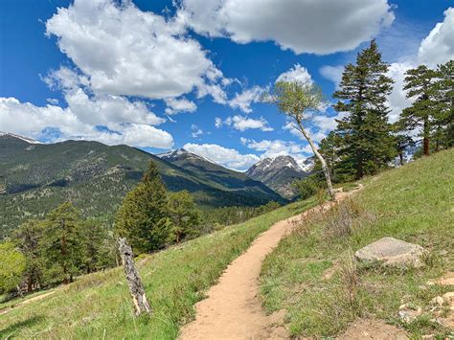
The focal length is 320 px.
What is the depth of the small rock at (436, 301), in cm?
663.7
